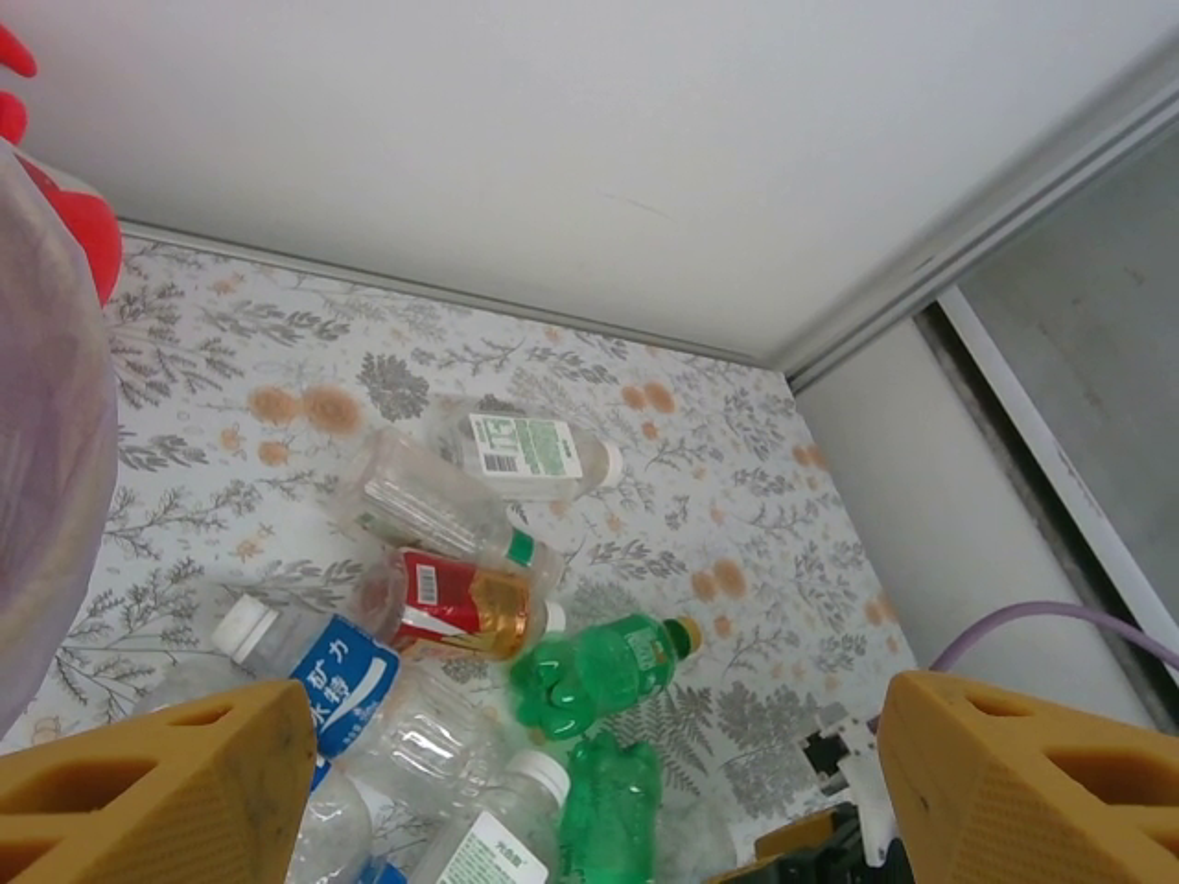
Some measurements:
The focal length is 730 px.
Would a person carrying the green bottle at 579,680 over to the white-capped bottle at 402,732 have to move it toward the right or the left side of the photo?
A) right
B) left
B
if the fingers only open to 100 millimeters, is the green bottle at 579,680 too wide for them?
A) Yes
B) No
B
